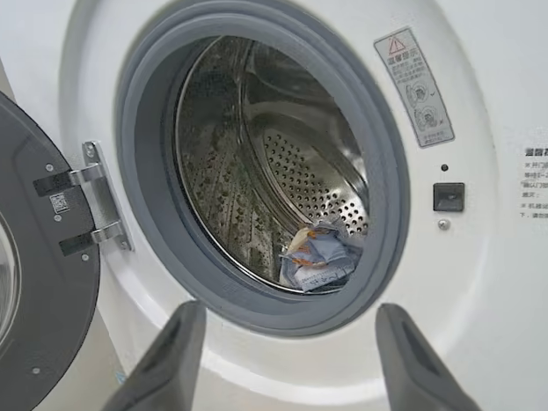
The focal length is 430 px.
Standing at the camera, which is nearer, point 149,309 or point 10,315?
point 10,315

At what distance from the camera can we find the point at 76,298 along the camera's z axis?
0.504 metres

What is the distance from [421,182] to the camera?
12.83 inches

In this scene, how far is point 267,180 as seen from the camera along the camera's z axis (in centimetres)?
77.7

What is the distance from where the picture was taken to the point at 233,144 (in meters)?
0.755

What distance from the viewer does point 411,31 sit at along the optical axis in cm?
29.3

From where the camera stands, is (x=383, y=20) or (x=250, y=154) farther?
(x=250, y=154)

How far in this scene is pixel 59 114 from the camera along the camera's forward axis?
48.2cm

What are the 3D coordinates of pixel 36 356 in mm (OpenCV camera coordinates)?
(-276, 176, 481)

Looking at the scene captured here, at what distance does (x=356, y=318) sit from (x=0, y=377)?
0.398 metres

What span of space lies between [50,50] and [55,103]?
0.180 ft

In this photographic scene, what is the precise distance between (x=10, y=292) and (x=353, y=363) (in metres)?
0.371

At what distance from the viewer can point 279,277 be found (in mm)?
561

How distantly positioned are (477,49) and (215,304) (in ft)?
1.208

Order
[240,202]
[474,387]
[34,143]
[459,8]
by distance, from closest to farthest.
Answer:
[459,8], [474,387], [34,143], [240,202]

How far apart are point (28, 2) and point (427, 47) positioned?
39.8 cm

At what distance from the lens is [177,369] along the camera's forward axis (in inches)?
3.10

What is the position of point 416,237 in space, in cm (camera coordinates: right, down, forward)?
(11.5, 2.6, 34.3)

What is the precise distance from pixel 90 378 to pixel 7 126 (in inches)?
26.74

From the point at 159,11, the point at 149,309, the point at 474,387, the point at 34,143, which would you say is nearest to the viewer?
the point at 474,387

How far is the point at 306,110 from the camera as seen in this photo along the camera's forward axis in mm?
698

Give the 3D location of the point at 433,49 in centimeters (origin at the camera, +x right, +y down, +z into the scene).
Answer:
(10.5, -10.2, 28.9)

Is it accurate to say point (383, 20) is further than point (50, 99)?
No
